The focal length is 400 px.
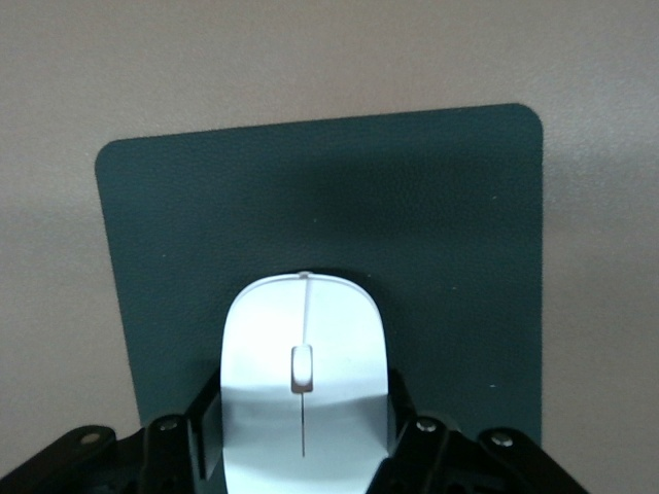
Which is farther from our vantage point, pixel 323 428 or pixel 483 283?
pixel 483 283

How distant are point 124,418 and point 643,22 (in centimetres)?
24.4

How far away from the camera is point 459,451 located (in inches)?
4.32

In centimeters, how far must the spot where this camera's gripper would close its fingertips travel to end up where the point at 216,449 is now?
4.2

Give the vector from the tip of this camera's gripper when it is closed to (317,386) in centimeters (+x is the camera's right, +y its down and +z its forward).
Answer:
(0.5, -1.9, -3.7)

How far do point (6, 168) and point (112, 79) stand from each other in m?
0.052

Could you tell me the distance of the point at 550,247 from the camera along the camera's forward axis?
5.92 inches

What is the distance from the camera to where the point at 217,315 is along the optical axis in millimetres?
155

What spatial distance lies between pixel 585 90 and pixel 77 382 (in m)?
0.224

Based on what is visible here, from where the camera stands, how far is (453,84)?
141mm

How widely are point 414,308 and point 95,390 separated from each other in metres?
0.133

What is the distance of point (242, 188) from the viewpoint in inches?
5.80

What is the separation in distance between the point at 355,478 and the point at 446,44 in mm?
152

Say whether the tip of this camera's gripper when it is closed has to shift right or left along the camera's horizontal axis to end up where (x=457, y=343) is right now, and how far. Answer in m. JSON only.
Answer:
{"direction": "right", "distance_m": 0.059}

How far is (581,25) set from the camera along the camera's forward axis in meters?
0.138

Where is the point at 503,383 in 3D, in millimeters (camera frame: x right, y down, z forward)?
(68, 53, 159)

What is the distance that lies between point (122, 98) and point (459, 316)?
0.490 feet

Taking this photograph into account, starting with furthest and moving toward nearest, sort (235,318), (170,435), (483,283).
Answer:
(483,283) → (235,318) → (170,435)

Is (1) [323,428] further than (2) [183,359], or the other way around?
(2) [183,359]

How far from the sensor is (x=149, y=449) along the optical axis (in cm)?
10.3

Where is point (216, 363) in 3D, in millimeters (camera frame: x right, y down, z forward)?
(-46, 45, 159)

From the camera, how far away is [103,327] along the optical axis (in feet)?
0.514

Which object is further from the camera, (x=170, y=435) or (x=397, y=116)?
(x=397, y=116)

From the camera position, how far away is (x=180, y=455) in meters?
0.096

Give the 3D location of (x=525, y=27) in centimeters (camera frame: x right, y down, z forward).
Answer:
(6.7, -7.8, 13.8)

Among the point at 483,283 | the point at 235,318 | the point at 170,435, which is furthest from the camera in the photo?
the point at 483,283
